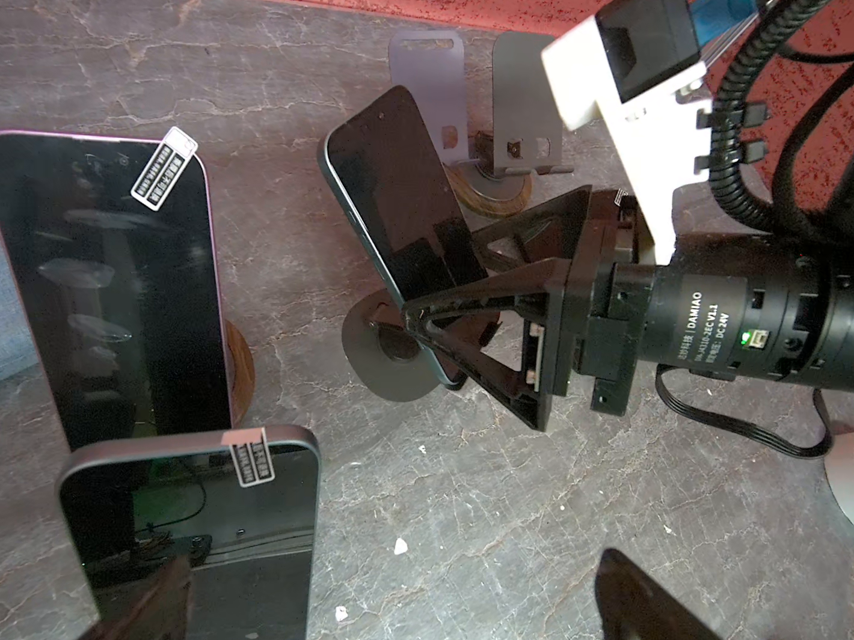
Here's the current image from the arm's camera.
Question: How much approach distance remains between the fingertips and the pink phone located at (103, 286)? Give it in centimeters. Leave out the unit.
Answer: 9.6

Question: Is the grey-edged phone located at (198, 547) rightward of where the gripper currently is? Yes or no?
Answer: No.

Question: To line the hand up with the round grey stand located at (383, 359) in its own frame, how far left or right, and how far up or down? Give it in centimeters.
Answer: 0.5 left, 5.6 down

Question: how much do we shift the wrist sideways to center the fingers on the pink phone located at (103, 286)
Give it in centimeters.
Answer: 11.6 left

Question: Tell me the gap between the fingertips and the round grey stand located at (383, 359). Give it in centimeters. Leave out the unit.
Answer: 20.7

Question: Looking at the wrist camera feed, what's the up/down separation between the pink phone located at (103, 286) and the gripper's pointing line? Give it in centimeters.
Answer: 3.3 up

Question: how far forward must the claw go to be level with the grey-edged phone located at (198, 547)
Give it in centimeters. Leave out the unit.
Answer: 3.1

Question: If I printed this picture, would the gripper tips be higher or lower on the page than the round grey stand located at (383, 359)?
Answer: Lower.

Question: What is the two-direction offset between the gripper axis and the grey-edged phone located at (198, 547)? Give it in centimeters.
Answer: 6.4 left, 2.8 down

